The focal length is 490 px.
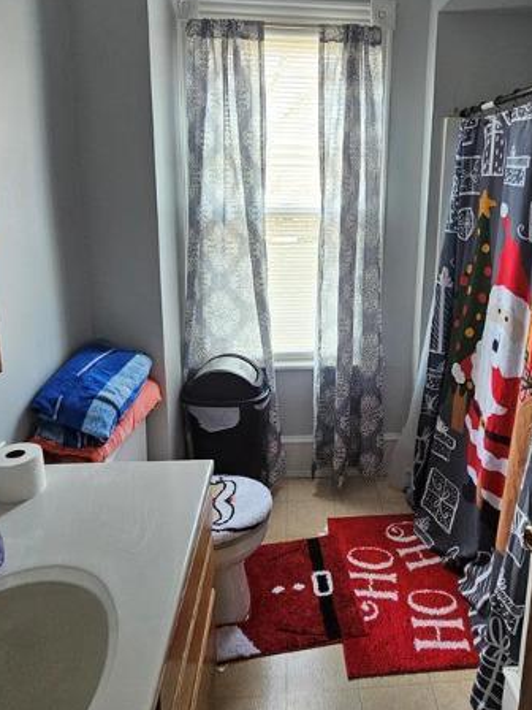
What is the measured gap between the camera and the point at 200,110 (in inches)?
84.6

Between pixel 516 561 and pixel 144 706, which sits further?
pixel 516 561

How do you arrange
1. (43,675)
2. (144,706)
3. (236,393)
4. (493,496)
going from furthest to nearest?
(236,393)
(493,496)
(43,675)
(144,706)

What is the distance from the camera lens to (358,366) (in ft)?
8.18

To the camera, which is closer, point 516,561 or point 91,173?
point 516,561

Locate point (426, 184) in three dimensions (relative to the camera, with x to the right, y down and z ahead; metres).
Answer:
(0.77, -0.82, 2.17)

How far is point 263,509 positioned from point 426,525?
892mm

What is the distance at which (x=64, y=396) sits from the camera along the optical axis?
1630 mm

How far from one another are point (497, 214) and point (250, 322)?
1274 mm

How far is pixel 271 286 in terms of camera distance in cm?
254

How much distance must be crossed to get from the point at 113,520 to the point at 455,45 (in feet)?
7.28

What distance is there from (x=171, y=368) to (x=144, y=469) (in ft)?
2.84

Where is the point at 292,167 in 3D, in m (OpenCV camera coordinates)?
(0.13, -0.93, 2.31)

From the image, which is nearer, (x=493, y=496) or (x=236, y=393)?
(x=493, y=496)

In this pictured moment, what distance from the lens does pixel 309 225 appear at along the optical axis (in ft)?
7.91

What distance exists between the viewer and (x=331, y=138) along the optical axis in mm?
2169

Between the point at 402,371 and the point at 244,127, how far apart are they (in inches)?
58.3

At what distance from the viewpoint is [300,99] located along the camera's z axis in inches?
86.0

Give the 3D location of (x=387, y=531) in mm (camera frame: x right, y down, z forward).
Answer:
(577, 789, 2343)

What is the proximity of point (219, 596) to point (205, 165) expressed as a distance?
174 centimetres

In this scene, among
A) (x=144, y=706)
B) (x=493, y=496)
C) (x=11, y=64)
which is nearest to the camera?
(x=144, y=706)

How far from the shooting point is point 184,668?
114 cm

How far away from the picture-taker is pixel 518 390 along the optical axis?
1600 mm
